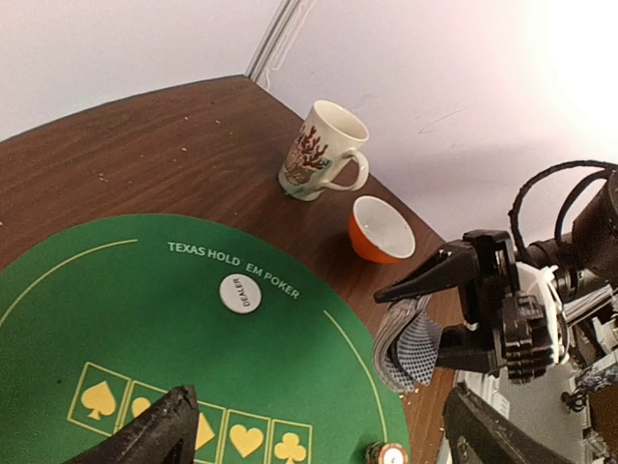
Check whether the end effector's approach axis comes within 10 mm of the mug.
(1) Yes (2) No
2
Do we move right or left to line up with the white dealer disc at <238, 290>?
(1) left (2) right
1
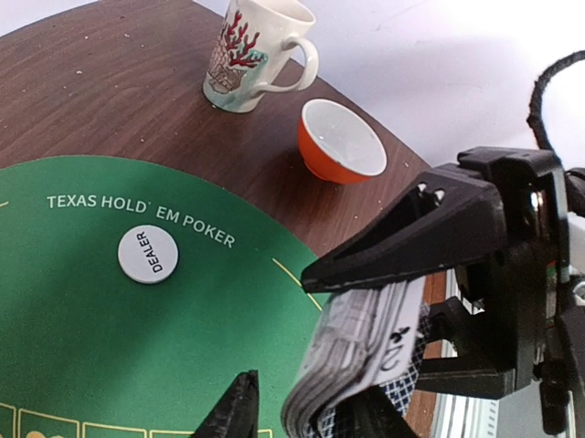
Check whether the end effector's approach axis comes within 20 mm of the bowl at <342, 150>.
(1) No (2) Yes
1
Do we move right or left to line up with the mug?
(1) left (2) right
1
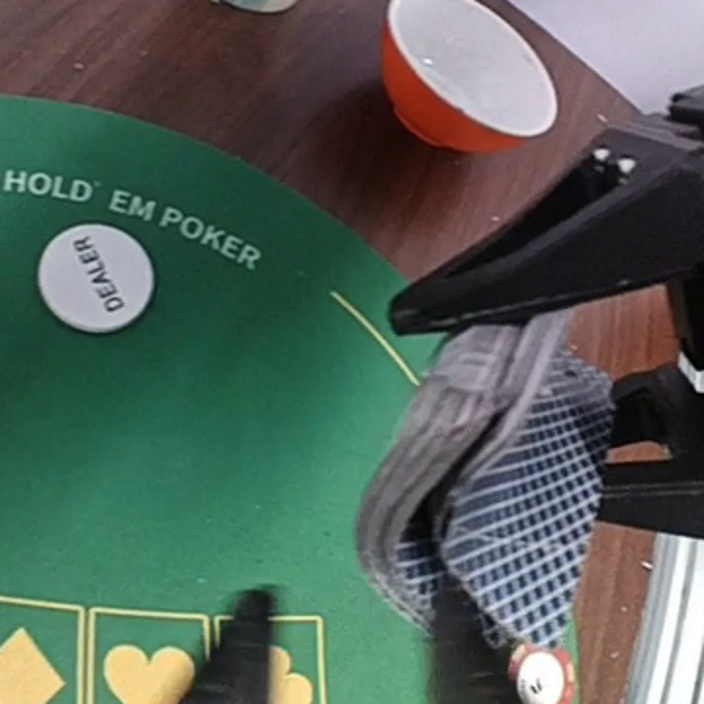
Check whether the end effector's approach axis comes within 30 mm of the bowl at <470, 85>.
(1) Yes (2) No
2
